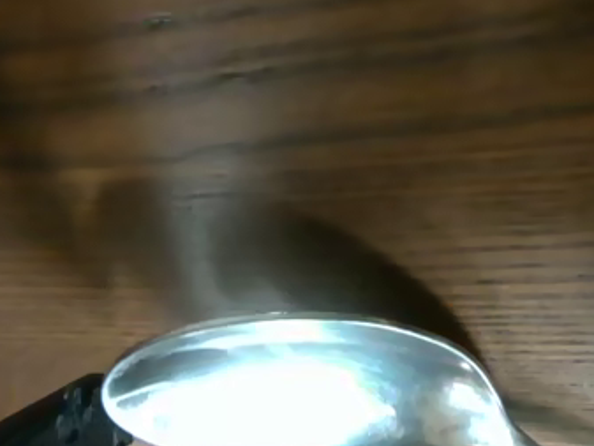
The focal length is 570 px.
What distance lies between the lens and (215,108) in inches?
3.58

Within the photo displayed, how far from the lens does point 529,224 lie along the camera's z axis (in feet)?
0.271

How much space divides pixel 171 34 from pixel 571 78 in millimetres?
58

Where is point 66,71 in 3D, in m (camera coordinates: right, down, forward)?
(-0.036, -0.024, 0.097)

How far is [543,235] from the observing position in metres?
0.083

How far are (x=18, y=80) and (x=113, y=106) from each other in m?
0.017

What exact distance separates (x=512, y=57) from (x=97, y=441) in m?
0.085

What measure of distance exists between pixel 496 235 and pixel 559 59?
2.9 cm

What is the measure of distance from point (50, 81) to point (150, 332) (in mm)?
53

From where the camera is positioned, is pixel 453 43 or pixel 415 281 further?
pixel 415 281

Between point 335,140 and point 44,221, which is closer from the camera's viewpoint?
point 335,140

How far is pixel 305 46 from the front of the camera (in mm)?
81

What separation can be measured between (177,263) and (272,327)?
0.032 m

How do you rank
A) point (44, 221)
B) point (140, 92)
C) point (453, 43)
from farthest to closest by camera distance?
point (44, 221) → point (140, 92) → point (453, 43)

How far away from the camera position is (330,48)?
0.261 ft

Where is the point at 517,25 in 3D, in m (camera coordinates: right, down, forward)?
(0.028, -0.025, 0.069)

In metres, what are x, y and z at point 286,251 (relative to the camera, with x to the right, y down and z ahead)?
(-0.001, 0.005, 0.101)

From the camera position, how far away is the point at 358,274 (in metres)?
0.098

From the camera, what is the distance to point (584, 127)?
72 millimetres

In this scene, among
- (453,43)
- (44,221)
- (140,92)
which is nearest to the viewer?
(453,43)

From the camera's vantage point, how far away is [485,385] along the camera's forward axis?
9.6 cm

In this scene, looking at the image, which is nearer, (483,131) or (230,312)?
(483,131)

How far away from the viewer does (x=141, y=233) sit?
0.110m
